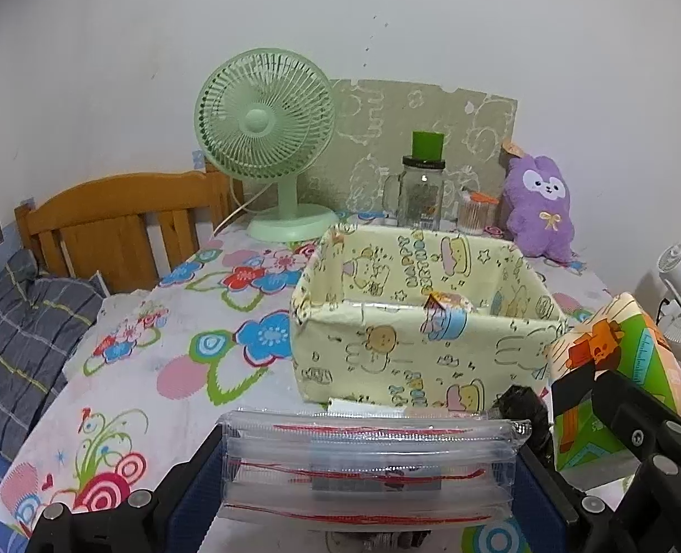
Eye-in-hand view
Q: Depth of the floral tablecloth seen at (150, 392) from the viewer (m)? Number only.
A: 0.274
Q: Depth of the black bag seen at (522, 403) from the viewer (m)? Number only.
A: 0.195
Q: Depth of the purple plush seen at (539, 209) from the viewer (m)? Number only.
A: 0.526
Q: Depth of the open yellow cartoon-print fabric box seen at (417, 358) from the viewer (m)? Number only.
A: 0.221
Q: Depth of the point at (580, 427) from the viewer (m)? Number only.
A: 0.102
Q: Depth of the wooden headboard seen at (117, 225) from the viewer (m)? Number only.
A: 0.786
